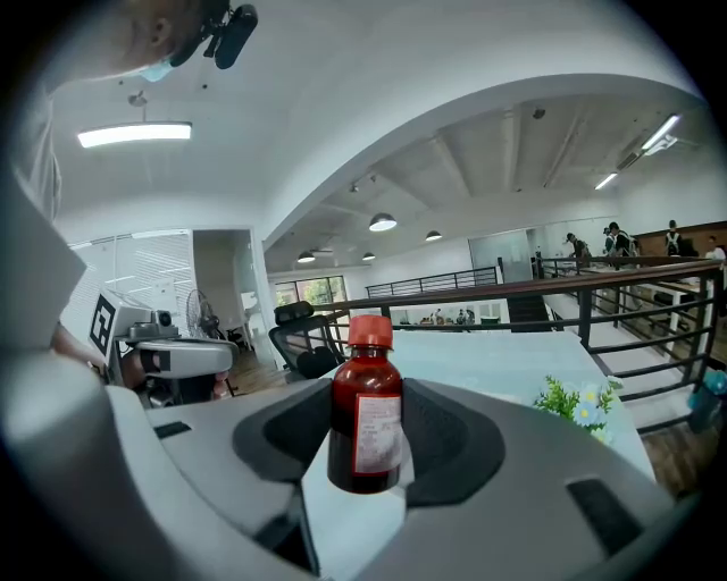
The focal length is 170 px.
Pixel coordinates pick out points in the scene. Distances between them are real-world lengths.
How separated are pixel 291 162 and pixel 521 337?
2872 millimetres

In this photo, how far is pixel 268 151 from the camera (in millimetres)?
2026

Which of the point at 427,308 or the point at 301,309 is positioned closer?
the point at 301,309

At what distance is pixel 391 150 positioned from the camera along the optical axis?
3.806ft

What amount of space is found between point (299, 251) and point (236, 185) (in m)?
3.294

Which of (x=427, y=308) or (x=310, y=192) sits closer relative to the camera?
(x=310, y=192)

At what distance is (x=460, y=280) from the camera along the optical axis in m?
5.926

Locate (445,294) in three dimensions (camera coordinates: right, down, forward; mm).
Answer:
(501, 8, 1009)

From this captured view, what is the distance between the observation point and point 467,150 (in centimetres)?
285.1

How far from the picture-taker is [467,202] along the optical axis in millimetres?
5014

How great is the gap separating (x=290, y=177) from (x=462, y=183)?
496.0cm

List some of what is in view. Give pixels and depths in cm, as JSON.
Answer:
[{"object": "small bottle", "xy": [367, 410], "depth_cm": 8.4}]

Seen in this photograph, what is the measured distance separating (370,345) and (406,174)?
4898 mm

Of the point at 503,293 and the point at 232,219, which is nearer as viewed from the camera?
the point at 503,293

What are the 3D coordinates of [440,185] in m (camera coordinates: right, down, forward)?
(2.234, -3.234, 4.386)

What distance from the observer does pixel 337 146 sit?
4.317ft

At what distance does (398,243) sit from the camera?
6784 mm

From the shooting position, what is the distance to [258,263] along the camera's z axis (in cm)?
244.0
